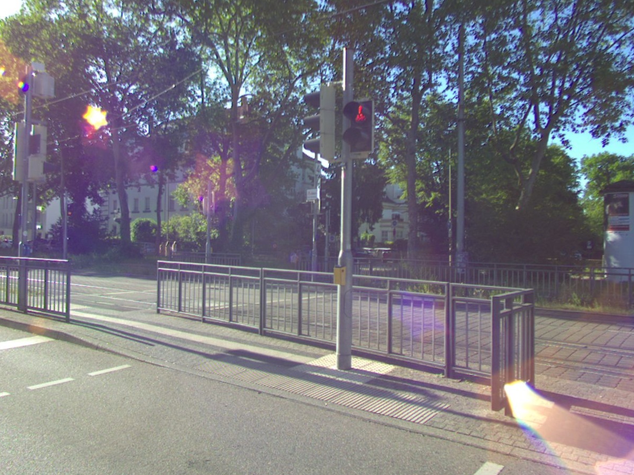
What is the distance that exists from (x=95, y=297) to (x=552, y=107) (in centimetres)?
2127

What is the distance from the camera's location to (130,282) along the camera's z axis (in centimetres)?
1740

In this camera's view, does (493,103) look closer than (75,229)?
Yes

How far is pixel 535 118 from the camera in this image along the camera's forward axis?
25276mm

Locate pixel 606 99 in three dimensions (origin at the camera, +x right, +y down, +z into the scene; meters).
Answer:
(11.99, -5.67, 23.95)

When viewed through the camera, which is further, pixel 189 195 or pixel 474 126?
pixel 189 195

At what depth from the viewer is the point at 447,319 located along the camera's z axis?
10075mm

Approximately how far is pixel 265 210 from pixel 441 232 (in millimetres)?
15604

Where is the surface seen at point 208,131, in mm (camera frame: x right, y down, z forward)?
(-7148, -6778, 34136)

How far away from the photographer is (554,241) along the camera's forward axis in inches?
932

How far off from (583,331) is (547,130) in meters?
17.6

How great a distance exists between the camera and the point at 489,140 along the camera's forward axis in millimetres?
25100

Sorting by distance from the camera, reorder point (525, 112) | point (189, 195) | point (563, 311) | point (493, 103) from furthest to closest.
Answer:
1. point (189, 195)
2. point (525, 112)
3. point (493, 103)
4. point (563, 311)

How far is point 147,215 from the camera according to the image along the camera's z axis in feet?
207

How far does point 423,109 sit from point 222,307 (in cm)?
1640

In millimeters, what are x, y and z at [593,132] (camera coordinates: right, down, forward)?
(12065, -4523, 25195)

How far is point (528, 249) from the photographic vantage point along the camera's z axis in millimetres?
22855

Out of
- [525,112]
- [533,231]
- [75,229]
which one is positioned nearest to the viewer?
[533,231]

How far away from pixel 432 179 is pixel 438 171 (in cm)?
336

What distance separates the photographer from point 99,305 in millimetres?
10238

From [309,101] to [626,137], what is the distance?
73.1 ft

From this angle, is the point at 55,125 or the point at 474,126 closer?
the point at 474,126

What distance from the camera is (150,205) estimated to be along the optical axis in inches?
2469
